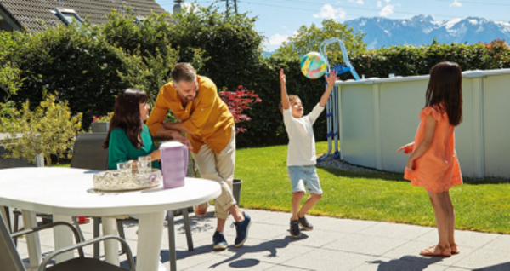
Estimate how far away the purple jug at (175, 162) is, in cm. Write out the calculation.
Opposite edges: (172, 141), (177, 187)
Real span ≈ 29.1 cm
Span in the image = sqrt((177 - 172)^2 + (187 - 141)^2) = 46 px
Focal length ≈ 520 px
Depth = focal length * real span / span in the image = 520 * 29.1 / 46 = 329.0 cm
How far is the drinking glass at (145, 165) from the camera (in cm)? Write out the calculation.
Opposite edges: (144, 156), (144, 173)
Real span ≈ 11.1 cm
Span in the image = 173 - 156 = 17 px
Depth = focal length * real span / span in the image = 520 * 11.1 / 17 = 339.5 cm
